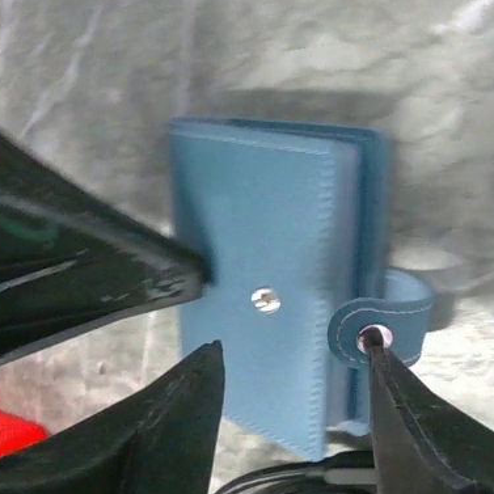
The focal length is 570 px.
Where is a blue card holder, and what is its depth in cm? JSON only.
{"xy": [279, 190], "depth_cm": 16.4}
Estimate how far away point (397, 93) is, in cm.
16.0
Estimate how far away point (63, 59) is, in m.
0.227
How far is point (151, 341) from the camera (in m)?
0.252
